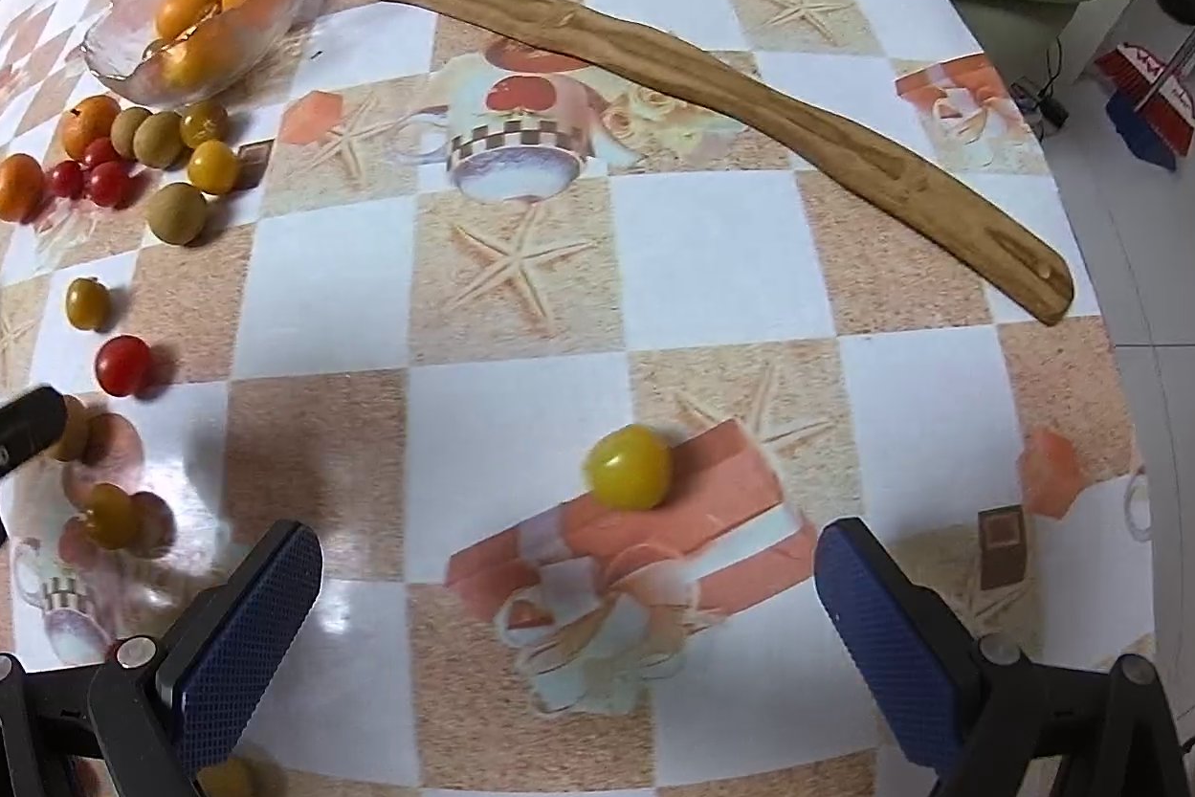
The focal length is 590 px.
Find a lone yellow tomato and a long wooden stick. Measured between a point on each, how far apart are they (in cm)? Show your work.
Lone yellow tomato: at (629, 466), depth ≈ 14.6 cm
Long wooden stick: at (676, 69), depth ≈ 19.8 cm
Gap across the image ≈ 13.7 cm
Depth gap = 19.8 − 14.6 = 5.2 cm
Total distance = √(gap across the image² + depth gap²) = √(13.7² + 5.2²) = 14.7 cm
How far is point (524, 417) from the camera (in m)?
0.17
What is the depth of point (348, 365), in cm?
17.7
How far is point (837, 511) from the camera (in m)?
0.15
